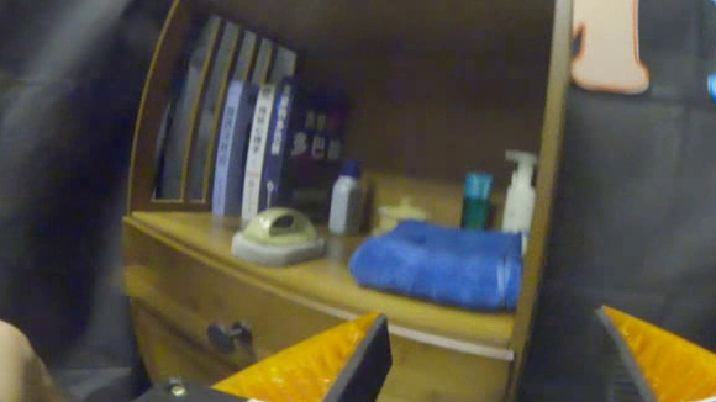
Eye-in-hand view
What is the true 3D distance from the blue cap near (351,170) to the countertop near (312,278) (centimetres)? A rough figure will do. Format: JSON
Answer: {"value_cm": 29}
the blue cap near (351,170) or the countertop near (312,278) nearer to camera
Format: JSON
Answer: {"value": "countertop"}
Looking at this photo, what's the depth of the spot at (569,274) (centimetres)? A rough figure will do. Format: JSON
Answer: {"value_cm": 63}
